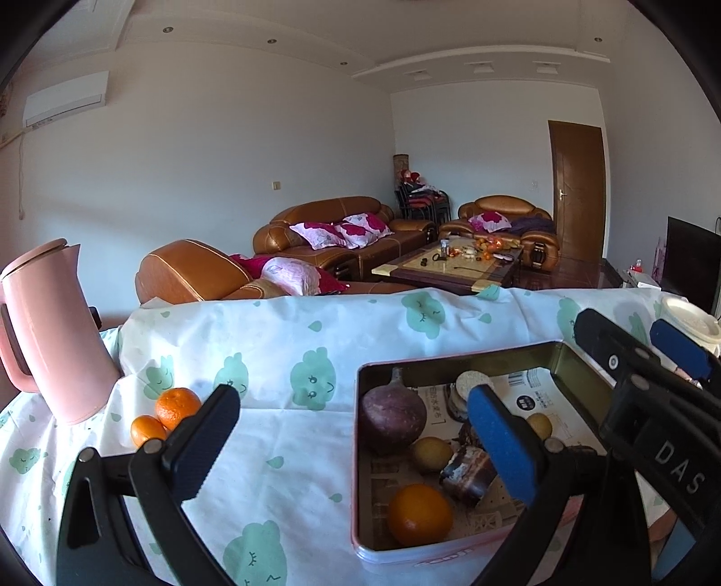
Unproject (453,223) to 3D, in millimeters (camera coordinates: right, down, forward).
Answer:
(1320, -1110, 3311)

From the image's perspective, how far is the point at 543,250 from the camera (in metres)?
2.552

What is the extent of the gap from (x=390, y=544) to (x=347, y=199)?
3413 mm

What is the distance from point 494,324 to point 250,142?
9.318ft

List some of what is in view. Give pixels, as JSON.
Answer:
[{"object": "pink jug", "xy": [54, 334]}]

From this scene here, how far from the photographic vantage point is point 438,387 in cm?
22.7

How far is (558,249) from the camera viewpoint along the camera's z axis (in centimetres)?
248.5

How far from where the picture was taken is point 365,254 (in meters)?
2.385

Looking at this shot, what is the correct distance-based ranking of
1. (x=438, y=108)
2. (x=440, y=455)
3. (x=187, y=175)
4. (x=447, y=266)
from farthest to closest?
(x=438, y=108) > (x=187, y=175) > (x=447, y=266) > (x=440, y=455)

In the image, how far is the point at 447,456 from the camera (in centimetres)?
15.0

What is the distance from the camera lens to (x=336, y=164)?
3.210 m

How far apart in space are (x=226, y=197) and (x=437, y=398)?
2.583 m

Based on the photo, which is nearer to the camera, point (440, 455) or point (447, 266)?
point (440, 455)

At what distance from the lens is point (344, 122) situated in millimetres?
3164

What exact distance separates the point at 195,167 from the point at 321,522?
2590 millimetres

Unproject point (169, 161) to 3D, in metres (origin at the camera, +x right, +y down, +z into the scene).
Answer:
(-1.522, -1.223, 1.680)

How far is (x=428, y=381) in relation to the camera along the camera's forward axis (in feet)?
0.741

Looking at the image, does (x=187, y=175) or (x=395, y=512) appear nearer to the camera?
(x=395, y=512)
